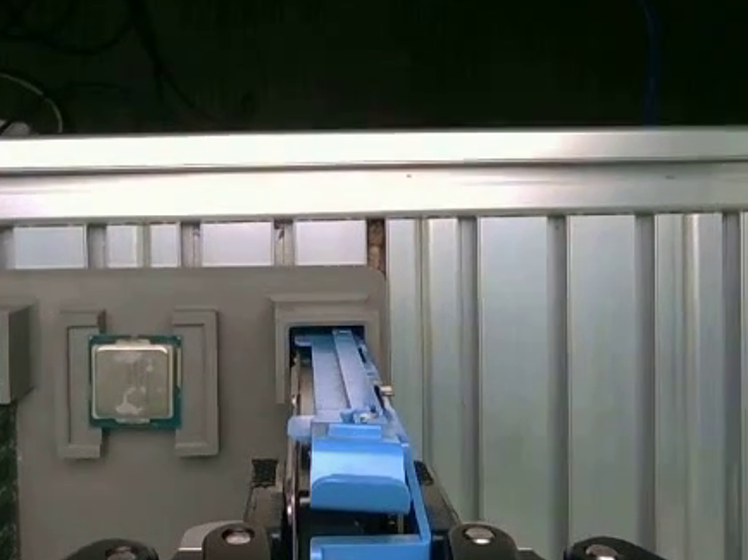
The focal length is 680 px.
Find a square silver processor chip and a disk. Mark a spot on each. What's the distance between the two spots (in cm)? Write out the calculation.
Square silver processor chip: at (137, 379), depth ≈ 27.0 cm
Disk: at (336, 379), depth ≈ 19.3 cm
Offset across the image ≈ 7.8 cm
Depth offset = 27.0 - 19.3 = 7.7 cm
Distance = sqrt(offset across the image^2 + depth offset^2) = sqrt(7.8^2 + 7.7^2) = 11.0 cm
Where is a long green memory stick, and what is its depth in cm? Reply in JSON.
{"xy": [0, 459], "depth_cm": 26.5}
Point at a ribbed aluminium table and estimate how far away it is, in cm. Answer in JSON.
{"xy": [623, 386], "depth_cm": 29.9}
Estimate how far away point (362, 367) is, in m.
0.20
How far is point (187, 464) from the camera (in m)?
0.28
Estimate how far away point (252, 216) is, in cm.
29.2
